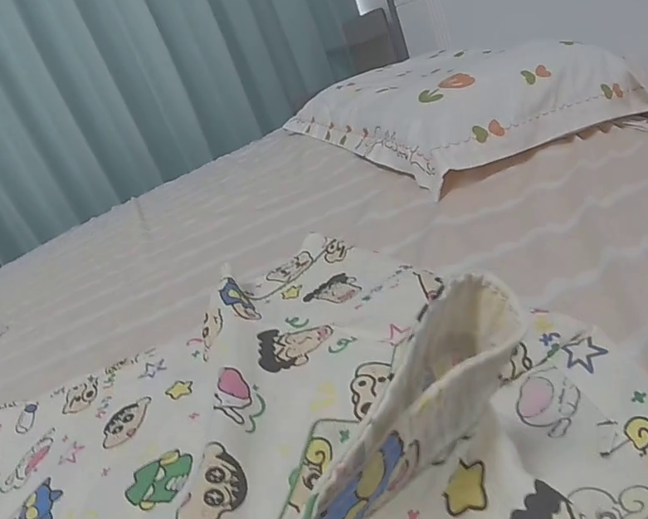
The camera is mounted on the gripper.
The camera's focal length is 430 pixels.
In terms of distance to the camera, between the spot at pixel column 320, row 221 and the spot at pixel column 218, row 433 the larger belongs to the spot at pixel column 320, row 221.
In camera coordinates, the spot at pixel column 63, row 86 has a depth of 132.1 centimeters.
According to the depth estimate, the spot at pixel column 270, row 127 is 163.8 centimeters from the camera.
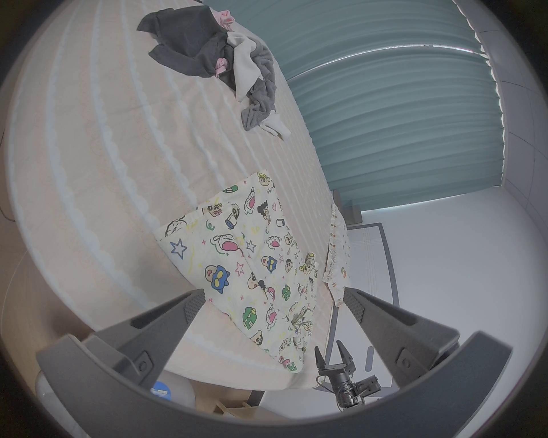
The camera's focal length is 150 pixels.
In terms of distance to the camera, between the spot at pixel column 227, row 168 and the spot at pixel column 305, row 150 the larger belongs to the spot at pixel column 305, row 150.
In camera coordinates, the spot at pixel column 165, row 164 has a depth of 18.9 centimeters.
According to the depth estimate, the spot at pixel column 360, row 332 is 72.5 centimeters from the camera.
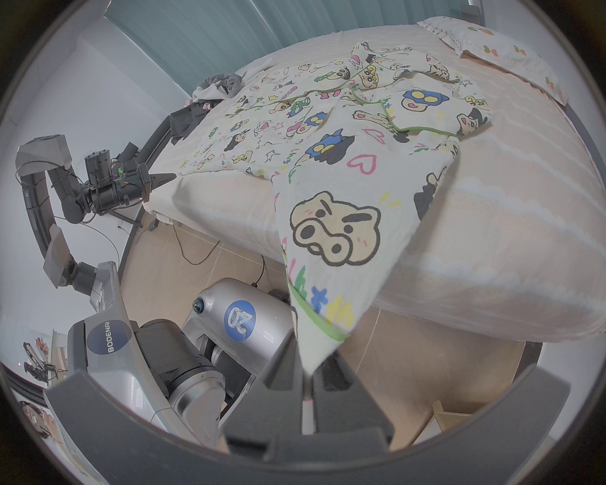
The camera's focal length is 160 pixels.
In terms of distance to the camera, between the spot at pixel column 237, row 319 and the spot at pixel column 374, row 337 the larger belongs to the spot at pixel column 374, row 337.
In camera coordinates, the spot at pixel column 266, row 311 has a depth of 35.0 centimeters.
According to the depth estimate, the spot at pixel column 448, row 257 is 10.5 centimeters from the camera.
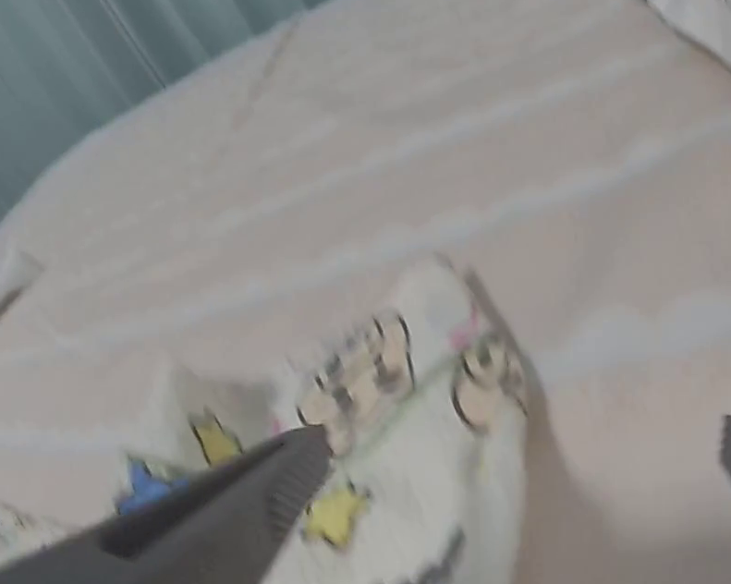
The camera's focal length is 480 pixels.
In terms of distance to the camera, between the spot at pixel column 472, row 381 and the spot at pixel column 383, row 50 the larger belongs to the spot at pixel column 383, row 50.
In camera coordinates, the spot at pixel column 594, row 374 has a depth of 12.2 centimeters.
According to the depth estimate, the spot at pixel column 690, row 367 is 10.5 centimeters from the camera.
